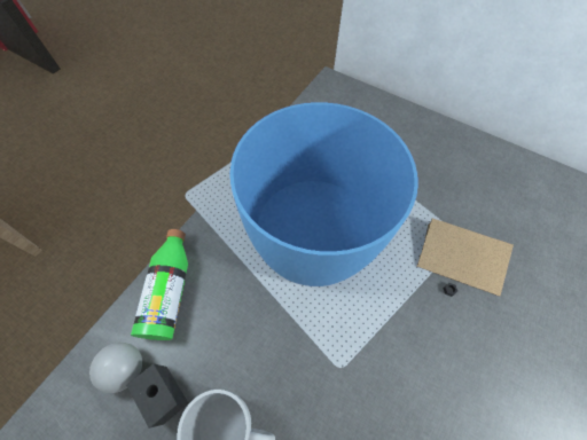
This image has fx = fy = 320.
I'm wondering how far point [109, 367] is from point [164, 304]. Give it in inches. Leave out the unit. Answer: 4.1
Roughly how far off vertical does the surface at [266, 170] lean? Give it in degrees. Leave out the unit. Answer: 6
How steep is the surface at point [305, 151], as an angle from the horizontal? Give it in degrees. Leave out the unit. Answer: 84
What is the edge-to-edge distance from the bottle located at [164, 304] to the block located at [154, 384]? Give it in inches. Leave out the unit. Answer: 1.5
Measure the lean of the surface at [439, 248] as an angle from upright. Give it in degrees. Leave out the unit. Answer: 74
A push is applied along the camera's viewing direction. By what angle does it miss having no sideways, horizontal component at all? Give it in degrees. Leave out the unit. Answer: 28
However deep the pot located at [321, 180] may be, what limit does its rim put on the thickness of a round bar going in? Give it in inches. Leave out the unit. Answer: 9.7
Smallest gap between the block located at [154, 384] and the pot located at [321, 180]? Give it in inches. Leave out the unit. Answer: 8.3
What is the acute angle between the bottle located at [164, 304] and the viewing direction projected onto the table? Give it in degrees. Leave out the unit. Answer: 1
